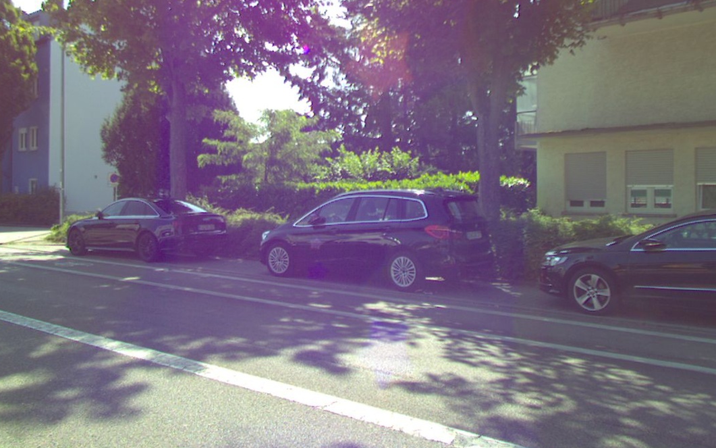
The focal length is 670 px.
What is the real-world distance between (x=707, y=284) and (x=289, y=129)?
48.7 feet

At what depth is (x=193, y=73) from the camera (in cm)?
1831

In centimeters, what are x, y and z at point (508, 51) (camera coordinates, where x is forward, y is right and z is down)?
(1212, 267, -300)

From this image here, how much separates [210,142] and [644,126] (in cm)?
1389

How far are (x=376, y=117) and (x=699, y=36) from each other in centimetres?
1995

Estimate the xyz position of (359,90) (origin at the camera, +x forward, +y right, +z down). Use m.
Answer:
(35.88, 0.04, -6.97)

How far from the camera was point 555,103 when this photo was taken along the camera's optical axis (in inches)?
814

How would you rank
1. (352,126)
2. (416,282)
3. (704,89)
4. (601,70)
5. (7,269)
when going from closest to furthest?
(416,282)
(7,269)
(704,89)
(601,70)
(352,126)

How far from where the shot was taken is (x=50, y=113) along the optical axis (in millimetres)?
33203

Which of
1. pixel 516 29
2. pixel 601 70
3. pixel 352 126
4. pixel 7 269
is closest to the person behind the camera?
pixel 516 29

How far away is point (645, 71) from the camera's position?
61.6ft

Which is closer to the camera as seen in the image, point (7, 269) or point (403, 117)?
point (7, 269)

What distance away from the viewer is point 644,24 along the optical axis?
59.3 feet

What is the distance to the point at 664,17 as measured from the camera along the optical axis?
17.3 m

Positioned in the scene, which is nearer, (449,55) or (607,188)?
(449,55)

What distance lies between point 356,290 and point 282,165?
1092 cm

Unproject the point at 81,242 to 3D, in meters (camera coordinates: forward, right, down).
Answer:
(16.60, -7.00, 0.47)

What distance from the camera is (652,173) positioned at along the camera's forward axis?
61.8 feet

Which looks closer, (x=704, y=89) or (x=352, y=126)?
(x=704, y=89)

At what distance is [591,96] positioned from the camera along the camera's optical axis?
781 inches

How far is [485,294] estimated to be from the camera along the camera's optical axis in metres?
10.8

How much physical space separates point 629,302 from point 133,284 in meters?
7.44

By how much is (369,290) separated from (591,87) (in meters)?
11.8
